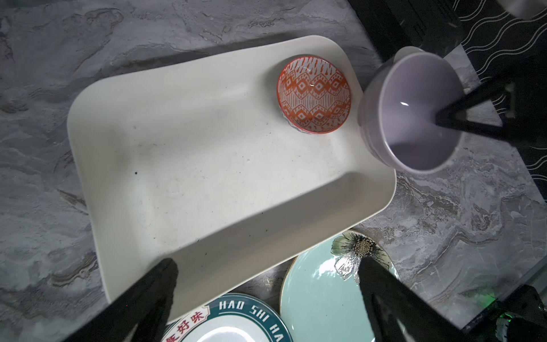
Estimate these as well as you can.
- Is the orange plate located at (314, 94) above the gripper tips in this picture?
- Yes.
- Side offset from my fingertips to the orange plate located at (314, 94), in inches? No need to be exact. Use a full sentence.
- Seen from the wrist camera, the orange plate located at (314, 94) is offset from the fingertips by 3 in to the right.
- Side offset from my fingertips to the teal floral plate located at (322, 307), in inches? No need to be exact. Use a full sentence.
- Seen from the wrist camera, the teal floral plate located at (322, 307) is offset from the fingertips by 3 in to the right.
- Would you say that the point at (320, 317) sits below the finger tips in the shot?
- Yes.
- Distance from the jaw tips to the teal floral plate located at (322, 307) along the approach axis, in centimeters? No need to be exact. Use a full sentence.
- Only counting the approach direction, the teal floral plate located at (322, 307) is forward of the fingertip plane by 10 cm.
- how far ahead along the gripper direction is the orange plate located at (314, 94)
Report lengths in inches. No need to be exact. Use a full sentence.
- The gripper's remaining advance to be level with the orange plate located at (314, 94) is 11 in.
